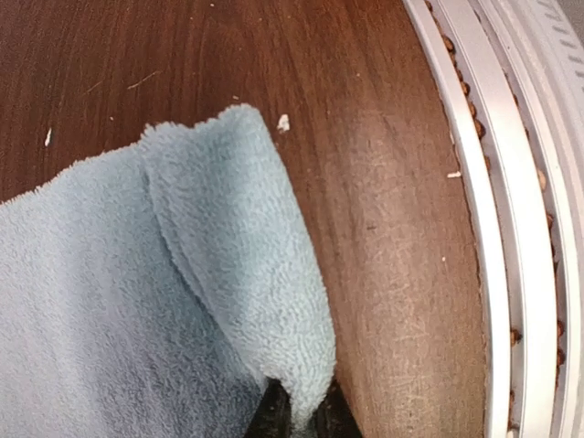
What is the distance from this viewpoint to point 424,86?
0.373 feet

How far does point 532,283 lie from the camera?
0.330ft

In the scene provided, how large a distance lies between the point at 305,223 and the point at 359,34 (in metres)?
0.088

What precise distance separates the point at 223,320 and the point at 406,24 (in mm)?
146

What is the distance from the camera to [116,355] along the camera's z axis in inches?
3.53

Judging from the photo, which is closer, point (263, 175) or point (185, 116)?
point (263, 175)

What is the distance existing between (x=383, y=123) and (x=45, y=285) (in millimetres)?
147

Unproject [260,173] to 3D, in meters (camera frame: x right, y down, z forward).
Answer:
(-0.009, -0.013, 0.088)

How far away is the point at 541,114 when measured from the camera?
110 mm

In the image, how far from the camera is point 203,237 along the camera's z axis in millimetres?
89

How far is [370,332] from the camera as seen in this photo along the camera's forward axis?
10.1 cm

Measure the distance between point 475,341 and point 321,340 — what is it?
0.069m

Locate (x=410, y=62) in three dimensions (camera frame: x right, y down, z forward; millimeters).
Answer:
(51, -68, 115)

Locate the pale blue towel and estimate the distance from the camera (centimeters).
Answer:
[137,301], 9.1 centimeters

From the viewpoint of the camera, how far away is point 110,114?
0.115 m

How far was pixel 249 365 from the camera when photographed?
0.272 feet

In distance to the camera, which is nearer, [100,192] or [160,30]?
[100,192]

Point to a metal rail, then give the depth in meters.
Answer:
[512, 228], 0.104 meters
